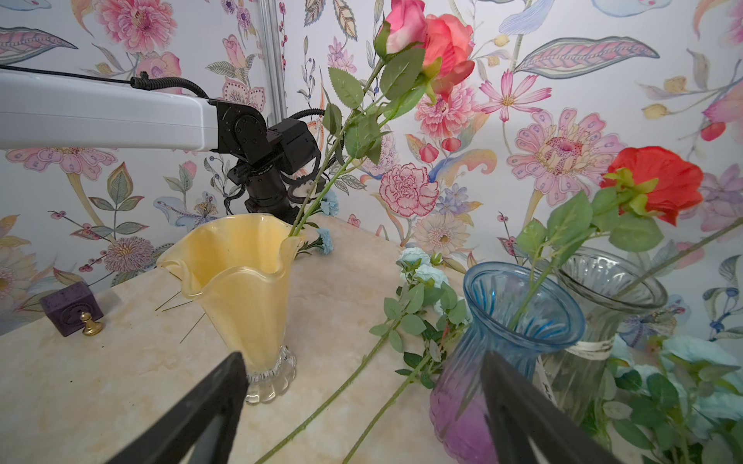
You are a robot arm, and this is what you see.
does the gripper need to shift right to line up with the vase seen at <496, 282>
yes

What distance lies between the green flower stem seen at <367, 358> and the tips of the gripper, in cm? Leave out the unit.
36.6

how far till the fingertips are even with the vase seen at <496, 282>
Report lengths in cm. Leave out the unit.
16.3

